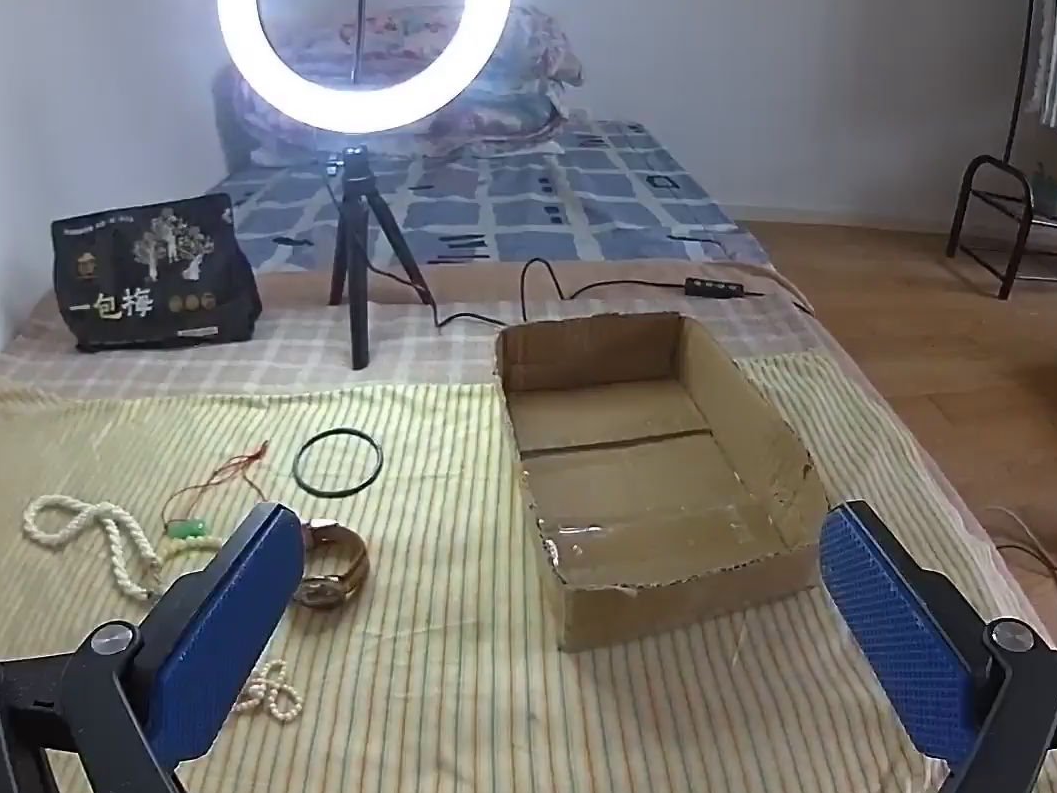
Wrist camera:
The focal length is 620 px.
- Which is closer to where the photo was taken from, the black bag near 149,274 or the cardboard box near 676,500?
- The cardboard box
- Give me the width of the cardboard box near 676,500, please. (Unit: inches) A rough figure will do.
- Around 7 inches
